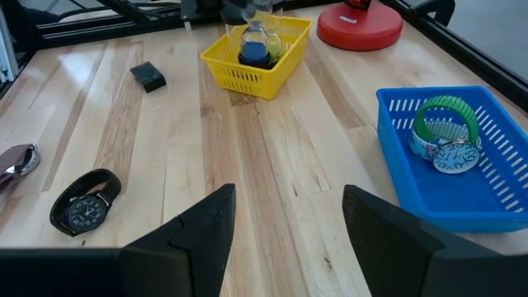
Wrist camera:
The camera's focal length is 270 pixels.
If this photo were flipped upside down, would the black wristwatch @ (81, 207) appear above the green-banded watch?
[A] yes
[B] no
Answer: A
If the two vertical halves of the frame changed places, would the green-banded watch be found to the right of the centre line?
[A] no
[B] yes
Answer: A
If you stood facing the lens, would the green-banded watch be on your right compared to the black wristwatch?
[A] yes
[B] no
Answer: B
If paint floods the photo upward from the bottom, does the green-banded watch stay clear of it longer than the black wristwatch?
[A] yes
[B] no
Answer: A
